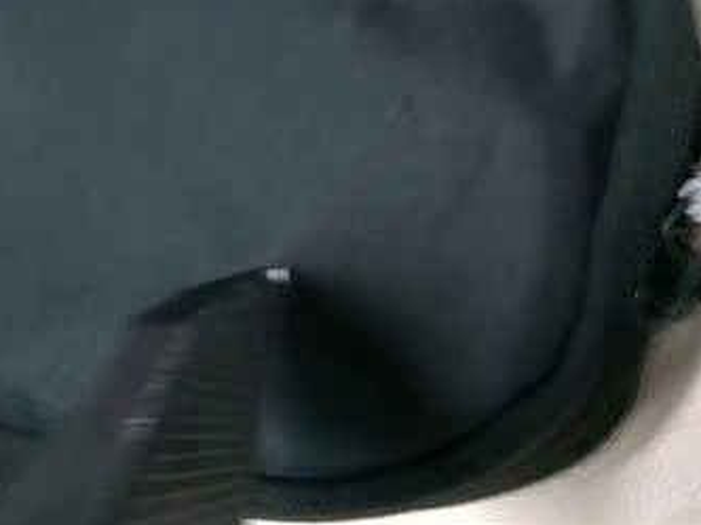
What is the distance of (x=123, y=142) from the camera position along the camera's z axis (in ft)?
0.378

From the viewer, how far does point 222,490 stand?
0.082m

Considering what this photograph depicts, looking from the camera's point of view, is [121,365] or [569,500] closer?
[121,365]

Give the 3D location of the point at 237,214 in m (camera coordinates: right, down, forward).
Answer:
(-0.014, -0.006, 0.109)

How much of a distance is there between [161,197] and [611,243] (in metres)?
0.059

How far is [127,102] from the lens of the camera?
0.376 ft

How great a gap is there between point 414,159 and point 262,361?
3.1 centimetres

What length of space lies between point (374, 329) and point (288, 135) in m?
0.027

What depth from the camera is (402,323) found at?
0.103 meters

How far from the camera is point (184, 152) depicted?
4.40 inches

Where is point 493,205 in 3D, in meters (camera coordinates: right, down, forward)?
(0.017, -0.007, 0.098)

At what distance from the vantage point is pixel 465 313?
0.331 feet

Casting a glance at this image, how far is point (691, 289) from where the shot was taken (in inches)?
3.92

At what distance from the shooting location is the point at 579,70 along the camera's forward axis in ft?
0.315

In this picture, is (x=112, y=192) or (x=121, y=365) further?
(x=112, y=192)

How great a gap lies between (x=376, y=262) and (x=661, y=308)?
36 mm

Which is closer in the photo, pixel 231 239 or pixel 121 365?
pixel 121 365

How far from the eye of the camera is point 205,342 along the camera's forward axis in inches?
3.14

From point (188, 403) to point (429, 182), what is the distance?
4.2cm

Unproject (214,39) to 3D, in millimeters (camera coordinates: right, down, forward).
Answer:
(-18, -29, 110)

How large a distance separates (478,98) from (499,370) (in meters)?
0.033
